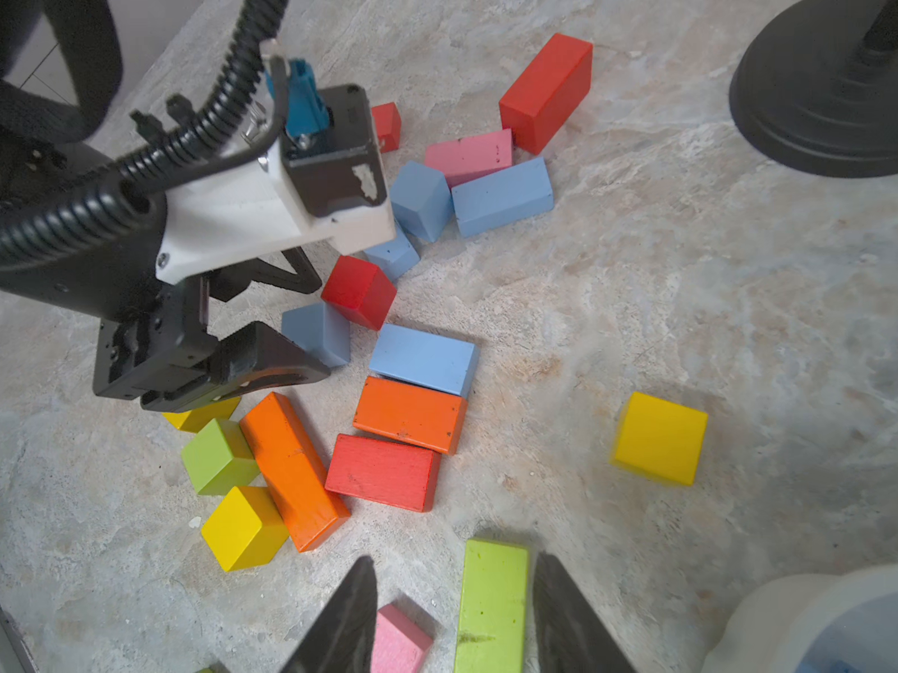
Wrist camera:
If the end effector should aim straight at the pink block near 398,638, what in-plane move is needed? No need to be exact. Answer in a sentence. In the plane perpendicular to the gripper's axis, the tool must move to align with the pink block near 398,638 by 0.03 meters left and 0.11 meters down.
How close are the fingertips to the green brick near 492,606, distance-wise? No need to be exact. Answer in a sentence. Measured at the fingertips, my distance to the green brick near 492,606 is 0.10 meters.
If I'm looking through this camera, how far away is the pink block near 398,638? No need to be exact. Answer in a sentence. Looking through the camera, the pink block near 398,638 is about 0.18 meters away.
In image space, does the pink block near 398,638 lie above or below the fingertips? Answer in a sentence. The pink block near 398,638 appears below the fingertips in the image.
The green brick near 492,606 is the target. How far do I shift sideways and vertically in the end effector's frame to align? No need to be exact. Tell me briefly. You'd move 0.02 meters right and 0.09 meters down.
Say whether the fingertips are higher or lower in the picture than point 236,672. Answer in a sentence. The fingertips are higher in the picture.
